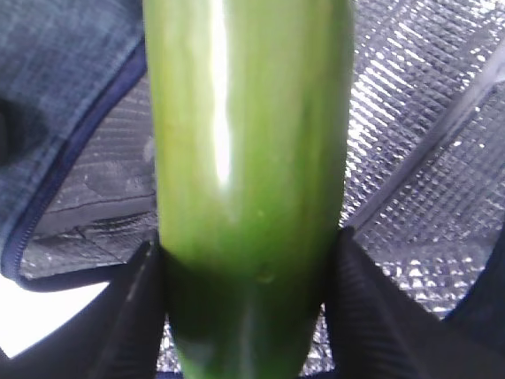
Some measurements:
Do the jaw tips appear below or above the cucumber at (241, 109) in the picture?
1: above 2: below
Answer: 2
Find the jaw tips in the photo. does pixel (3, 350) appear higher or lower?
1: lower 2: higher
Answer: 1
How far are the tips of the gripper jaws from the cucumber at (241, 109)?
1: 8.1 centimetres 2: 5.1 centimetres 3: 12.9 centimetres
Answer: 2
